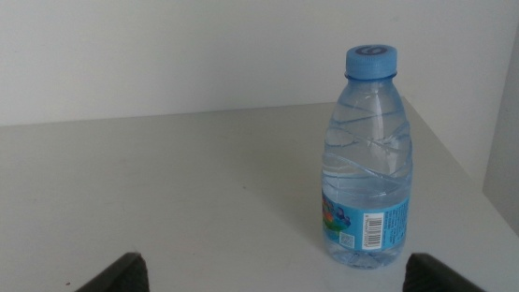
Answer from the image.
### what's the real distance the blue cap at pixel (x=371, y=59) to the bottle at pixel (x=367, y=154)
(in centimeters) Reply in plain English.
The bottle at pixel (x=367, y=154) lies at a distance from the blue cap at pixel (x=371, y=59) of about 6.6 cm.

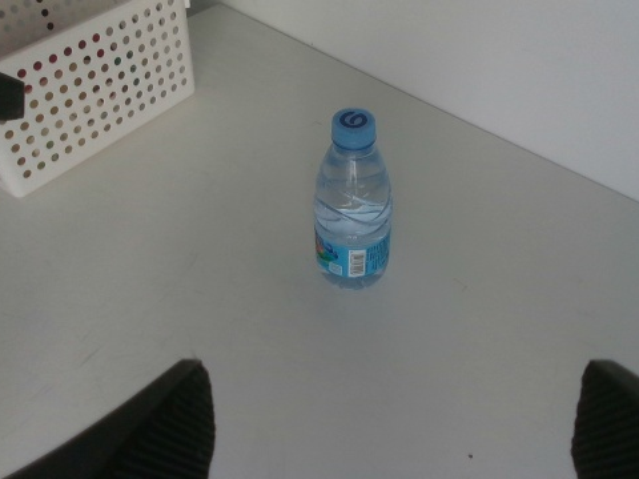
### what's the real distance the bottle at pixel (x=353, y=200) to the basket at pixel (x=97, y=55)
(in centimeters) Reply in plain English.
The basket at pixel (x=97, y=55) lies at a distance from the bottle at pixel (x=353, y=200) of about 30.5 cm.

